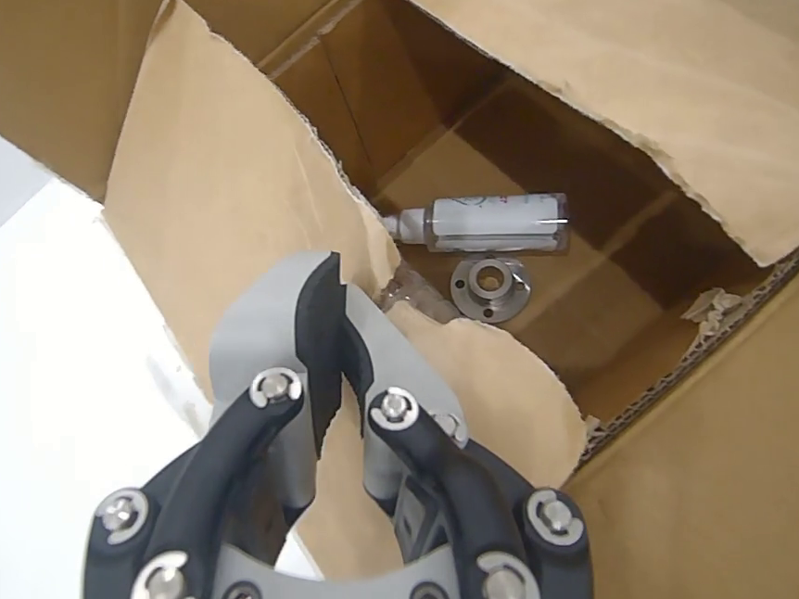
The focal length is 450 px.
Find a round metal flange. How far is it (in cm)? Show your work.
Position in the image: (490, 288)
Edge pixels: (450, 290), (530, 290)
Span in pixels = 530 - 450 = 80 px
Physical span ≈ 5.6 cm
Distance from the camera = focal length × physical span / span in pixels = 450 × 5.6 / 80 = 31.5 cm
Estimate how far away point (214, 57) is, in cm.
18.3
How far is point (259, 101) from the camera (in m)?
0.17
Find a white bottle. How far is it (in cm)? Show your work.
Position in the image: (474, 224)
Edge pixels: (475, 197), (475, 251)
Span in pixels = 251 - 197 = 54 px
Physical span ≈ 3.8 cm
Distance from the camera = focal length × physical span / span in pixels = 450 × 3.8 / 54 = 31.7 cm
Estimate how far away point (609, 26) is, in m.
0.19
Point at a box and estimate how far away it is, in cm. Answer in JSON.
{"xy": [465, 17], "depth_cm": 20.8}
